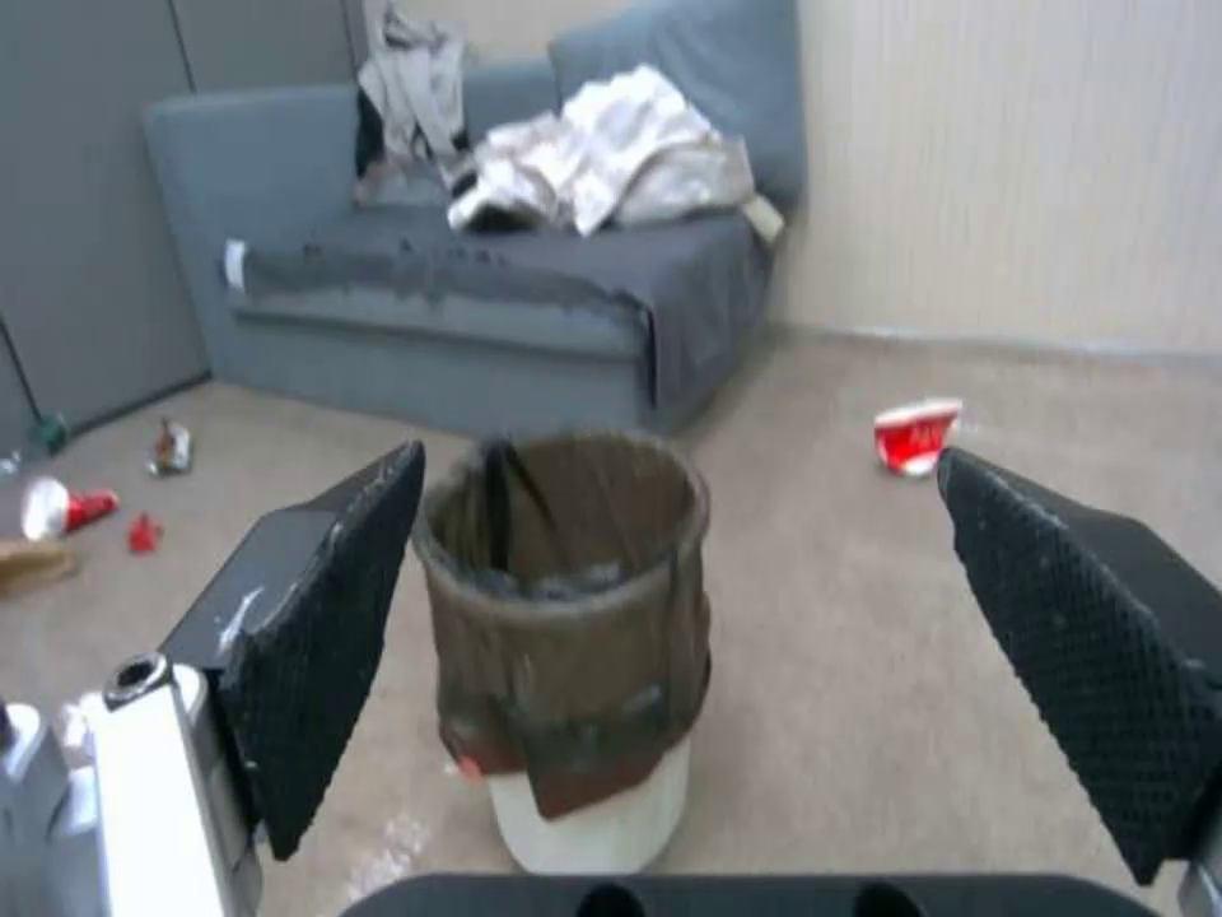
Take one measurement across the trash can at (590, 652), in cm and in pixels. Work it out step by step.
Real span ≈ 22.4 cm
Edge pixels: (436, 654), (708, 652)
Span in the image = √((708 - 436)² + (654 - 652)²) = 272 px
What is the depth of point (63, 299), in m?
1.532
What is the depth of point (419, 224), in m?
1.484
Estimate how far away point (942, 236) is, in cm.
148.4
